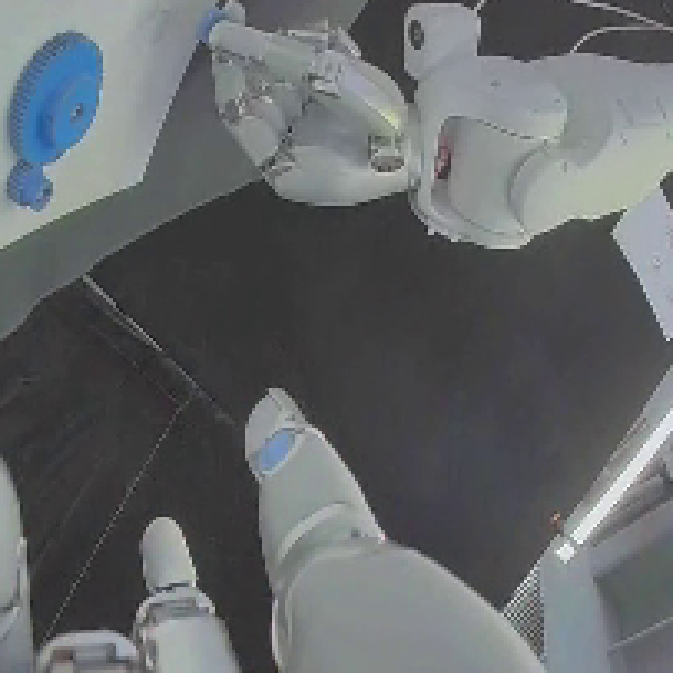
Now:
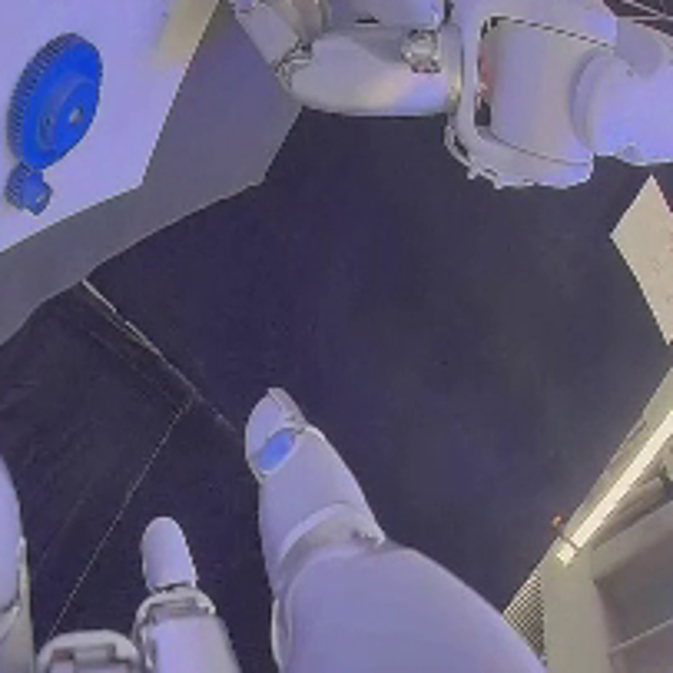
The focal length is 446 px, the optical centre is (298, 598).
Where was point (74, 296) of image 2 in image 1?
[75, 292]
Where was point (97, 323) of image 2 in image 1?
[98, 319]
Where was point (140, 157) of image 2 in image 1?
[141, 154]
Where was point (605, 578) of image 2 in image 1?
[604, 576]
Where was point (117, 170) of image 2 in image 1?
[118, 167]
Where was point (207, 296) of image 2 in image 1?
[207, 293]
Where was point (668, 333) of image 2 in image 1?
[668, 331]
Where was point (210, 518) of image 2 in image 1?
[210, 517]
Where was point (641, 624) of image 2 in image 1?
[641, 622]
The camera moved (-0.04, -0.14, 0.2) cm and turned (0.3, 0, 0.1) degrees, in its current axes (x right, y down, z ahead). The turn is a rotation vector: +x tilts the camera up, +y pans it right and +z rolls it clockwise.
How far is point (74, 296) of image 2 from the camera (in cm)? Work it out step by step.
Match in image 1: (75, 292)
Lens distortion: too large to triangulate
Depth by eye: about 77.6 cm
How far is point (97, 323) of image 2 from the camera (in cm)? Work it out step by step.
Match in image 1: (98, 319)
Lens distortion: too large to triangulate
Depth by eye: about 83.7 cm
